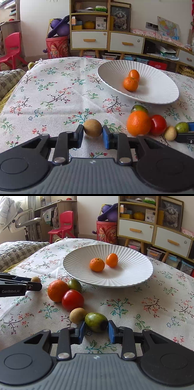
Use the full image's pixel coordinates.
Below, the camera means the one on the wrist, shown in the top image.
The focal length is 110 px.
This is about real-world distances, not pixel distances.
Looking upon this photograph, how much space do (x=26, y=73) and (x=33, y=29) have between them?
52.09 inches

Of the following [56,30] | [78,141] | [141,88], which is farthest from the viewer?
[56,30]

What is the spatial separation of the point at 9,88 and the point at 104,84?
284 mm

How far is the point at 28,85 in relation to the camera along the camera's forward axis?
0.838ft

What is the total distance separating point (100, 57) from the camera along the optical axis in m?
1.210

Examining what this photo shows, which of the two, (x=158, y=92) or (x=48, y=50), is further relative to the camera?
(x=48, y=50)

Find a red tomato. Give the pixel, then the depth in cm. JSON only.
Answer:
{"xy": [157, 125], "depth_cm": 15.8}

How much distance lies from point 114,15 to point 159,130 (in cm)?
135.5

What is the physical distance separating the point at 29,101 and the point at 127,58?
119.8 cm

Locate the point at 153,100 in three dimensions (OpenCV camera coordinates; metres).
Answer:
(0.114, 0.007, 0.205)

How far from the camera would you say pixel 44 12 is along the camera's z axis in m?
0.982

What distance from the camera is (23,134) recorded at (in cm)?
14.8

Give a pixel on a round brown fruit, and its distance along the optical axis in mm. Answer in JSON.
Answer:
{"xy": [92, 128], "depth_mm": 144}

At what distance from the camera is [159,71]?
0.301m

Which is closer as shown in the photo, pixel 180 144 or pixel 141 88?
pixel 180 144

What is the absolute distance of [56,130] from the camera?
166mm

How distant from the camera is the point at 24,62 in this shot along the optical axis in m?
1.059

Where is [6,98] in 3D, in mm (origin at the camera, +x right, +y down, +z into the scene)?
(-230, 1, 215)

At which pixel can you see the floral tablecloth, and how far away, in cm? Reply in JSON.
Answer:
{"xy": [60, 92], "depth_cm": 24.5}

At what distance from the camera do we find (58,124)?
176 mm
